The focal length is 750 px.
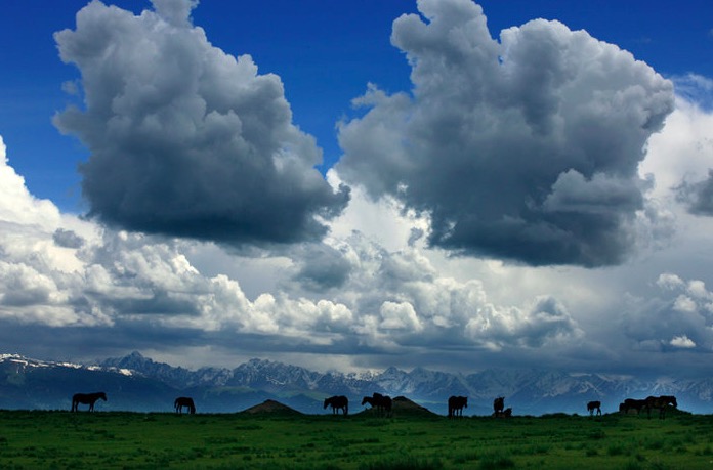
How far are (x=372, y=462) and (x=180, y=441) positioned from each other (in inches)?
1342

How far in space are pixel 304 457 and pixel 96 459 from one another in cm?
1451

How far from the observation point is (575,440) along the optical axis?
5953 centimetres

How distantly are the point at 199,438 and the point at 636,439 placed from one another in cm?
4087

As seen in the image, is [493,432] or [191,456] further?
[493,432]

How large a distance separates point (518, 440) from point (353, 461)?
22272 millimetres

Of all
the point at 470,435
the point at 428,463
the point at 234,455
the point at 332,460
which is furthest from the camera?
the point at 470,435

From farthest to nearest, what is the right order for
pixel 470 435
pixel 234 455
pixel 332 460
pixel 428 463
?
pixel 470 435 > pixel 234 455 > pixel 332 460 > pixel 428 463

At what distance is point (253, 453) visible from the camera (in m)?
57.3

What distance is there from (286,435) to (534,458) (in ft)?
131

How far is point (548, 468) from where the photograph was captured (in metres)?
37.7

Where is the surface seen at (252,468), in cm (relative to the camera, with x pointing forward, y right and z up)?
(4362, -608, -1366)

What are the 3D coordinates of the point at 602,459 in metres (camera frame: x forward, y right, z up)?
(41.75, 13.79, -12.56)

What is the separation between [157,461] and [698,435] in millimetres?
42219

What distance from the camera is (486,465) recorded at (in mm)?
39344

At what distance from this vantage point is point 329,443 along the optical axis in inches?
2581

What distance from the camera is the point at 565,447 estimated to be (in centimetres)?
4934

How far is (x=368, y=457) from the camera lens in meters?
49.2

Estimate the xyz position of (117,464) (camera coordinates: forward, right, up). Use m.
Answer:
(48.94, -15.69, -15.06)

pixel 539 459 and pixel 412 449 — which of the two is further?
pixel 412 449

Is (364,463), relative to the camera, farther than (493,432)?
No

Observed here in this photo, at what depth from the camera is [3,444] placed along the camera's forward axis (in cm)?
6378

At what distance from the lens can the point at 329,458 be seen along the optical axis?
4966cm
